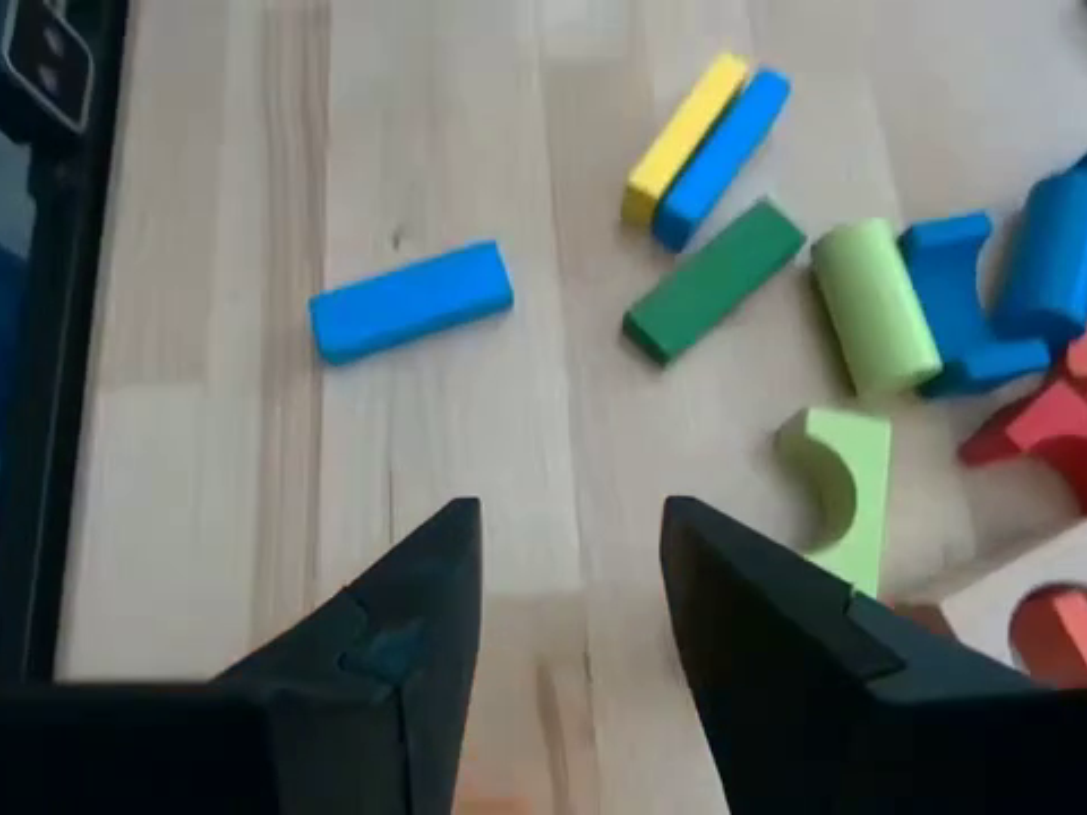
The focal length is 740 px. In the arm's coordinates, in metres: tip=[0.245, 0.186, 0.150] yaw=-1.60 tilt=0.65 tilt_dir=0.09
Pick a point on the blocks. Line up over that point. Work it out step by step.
Blocks: at (968, 297)
Going straight down, the gripper lands at: (584, 583)
Offset right in the picture ~ 0.146 m
Offset up in the picture ~ 0.102 m
Picture right, in the arm's axes = (cos(yaw), sin(yaw)) = (cos(-1.60), sin(-1.60)) = (-0.029, -1.000)
Picture up, in the arm's axes = (-sin(yaw), cos(yaw)) = (1.000, -0.029)
Move = offset right * picture right + offset up * picture up = 0.146 * (-0.029, -1.000) + 0.102 * (1.000, -0.029) = (0.098, -0.149) m
Goal = tip + move = (0.245, 0.186) + (0.098, -0.149) = (0.343, 0.037) m
Length of the move = sqrt(0.098**2 + (-0.149)**2) = 0.178 m
Lined up before moving (within 0.02 m)? 0.178 >= 0.02, so no
